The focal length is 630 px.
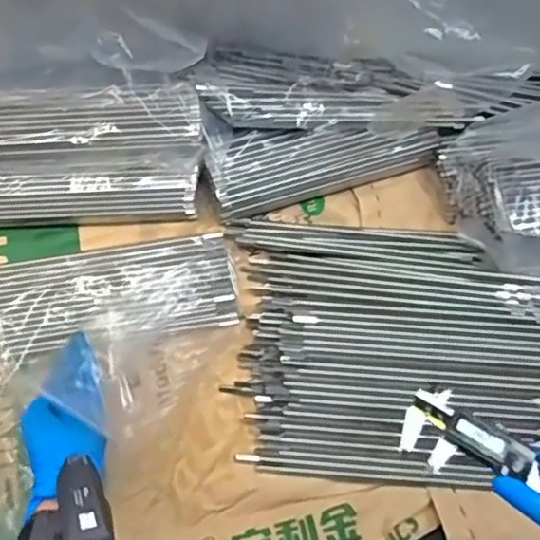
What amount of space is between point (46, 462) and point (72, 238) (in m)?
0.307

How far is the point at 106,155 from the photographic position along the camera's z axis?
706mm

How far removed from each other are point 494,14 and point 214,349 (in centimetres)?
57.7

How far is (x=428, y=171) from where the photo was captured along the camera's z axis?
0.835 metres

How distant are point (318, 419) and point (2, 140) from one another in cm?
46.6

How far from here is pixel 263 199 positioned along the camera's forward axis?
0.786 meters

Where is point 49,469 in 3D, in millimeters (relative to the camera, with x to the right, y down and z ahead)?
(-187, 167, 524)

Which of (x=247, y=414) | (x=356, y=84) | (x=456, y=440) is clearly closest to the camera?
(x=456, y=440)

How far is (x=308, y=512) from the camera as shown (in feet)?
2.183

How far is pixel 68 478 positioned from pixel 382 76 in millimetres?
603

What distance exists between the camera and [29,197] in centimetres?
71.0

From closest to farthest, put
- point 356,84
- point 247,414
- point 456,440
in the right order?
point 456,440, point 247,414, point 356,84

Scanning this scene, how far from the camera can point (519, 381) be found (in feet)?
2.388

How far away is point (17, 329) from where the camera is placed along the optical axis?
0.663 m

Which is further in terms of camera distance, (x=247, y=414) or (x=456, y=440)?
(x=247, y=414)

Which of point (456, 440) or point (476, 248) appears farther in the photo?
point (476, 248)

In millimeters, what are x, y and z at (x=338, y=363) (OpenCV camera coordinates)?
(65, 94, 709)

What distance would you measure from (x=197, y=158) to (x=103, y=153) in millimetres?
111

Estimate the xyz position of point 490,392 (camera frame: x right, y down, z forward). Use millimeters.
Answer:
(214, 119, 720)

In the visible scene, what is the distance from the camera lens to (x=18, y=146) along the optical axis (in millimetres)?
684

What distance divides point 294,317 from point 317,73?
298 millimetres

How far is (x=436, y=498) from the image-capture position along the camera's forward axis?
681 mm

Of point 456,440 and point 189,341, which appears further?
point 189,341
